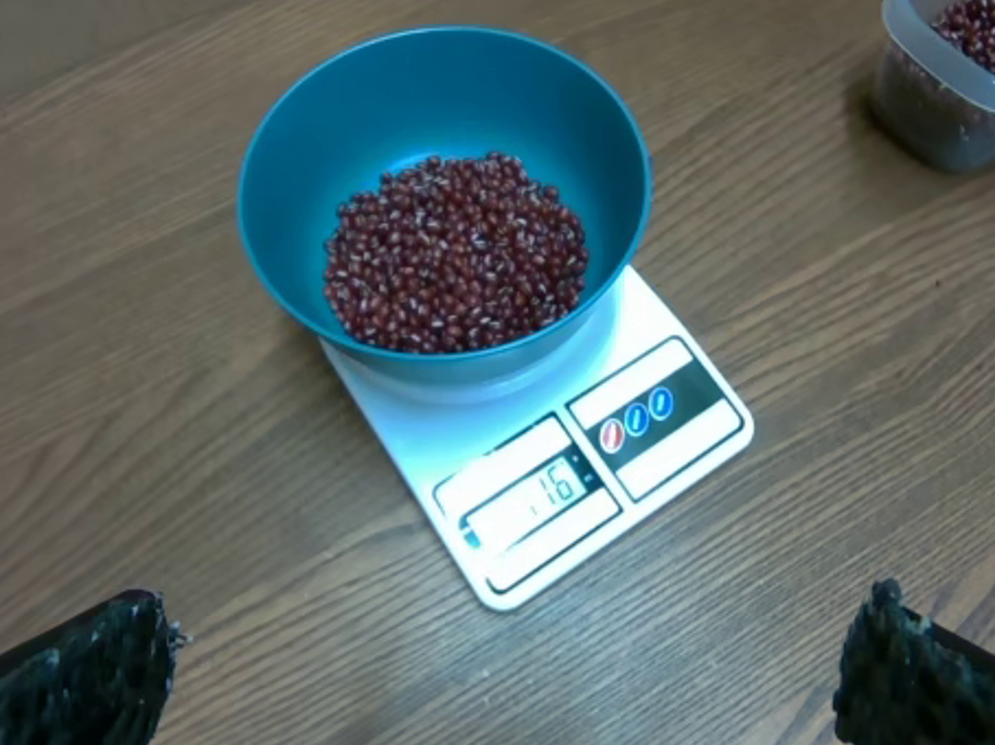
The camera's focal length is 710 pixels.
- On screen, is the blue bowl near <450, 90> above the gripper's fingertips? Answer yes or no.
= Yes.
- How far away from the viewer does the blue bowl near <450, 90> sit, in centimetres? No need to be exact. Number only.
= 34
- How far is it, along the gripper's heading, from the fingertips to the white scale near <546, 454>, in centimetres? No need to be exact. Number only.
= 21
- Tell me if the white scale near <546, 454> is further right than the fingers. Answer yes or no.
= Yes.
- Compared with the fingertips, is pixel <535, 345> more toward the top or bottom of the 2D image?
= Top.
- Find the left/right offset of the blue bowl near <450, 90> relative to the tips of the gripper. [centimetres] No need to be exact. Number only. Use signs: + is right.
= -3
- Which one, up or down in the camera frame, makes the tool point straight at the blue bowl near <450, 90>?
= up
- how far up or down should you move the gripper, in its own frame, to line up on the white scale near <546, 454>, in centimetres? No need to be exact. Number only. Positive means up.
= -10
